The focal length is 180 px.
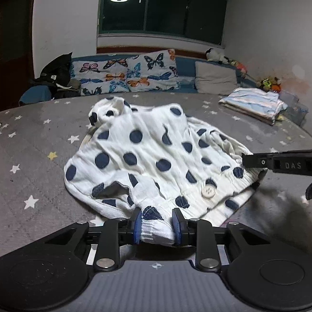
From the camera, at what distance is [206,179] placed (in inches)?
9.36

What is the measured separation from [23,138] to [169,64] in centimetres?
185.2

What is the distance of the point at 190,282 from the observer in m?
0.05

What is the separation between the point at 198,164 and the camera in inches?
10.06

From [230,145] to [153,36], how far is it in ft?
8.63

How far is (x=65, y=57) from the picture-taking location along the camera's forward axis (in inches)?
59.88

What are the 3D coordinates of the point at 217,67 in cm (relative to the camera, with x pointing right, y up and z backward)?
(76.4, 112.8, -198.1)

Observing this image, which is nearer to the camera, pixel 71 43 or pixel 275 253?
pixel 275 253

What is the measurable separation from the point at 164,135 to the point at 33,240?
232 mm

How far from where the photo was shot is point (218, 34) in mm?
2552

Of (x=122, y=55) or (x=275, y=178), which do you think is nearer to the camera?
(x=275, y=178)

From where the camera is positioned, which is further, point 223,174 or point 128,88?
point 128,88

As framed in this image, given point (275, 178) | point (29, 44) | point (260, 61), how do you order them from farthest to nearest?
point (260, 61) → point (29, 44) → point (275, 178)

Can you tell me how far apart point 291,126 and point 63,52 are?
7.257 ft

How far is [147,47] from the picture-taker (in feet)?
7.18

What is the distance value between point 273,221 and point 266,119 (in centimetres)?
40.7

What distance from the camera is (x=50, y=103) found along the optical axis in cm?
50.8

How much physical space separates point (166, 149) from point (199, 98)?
1.426 ft

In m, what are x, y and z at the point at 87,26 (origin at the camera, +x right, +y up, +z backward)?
(-0.774, 1.483, -1.527)

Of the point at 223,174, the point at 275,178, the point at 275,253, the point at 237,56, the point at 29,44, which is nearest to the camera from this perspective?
the point at 275,253

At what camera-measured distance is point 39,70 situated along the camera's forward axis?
5.348 ft

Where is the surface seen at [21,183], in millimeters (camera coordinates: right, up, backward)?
(-217, -40, -226)

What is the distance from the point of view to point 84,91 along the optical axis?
154.8 cm
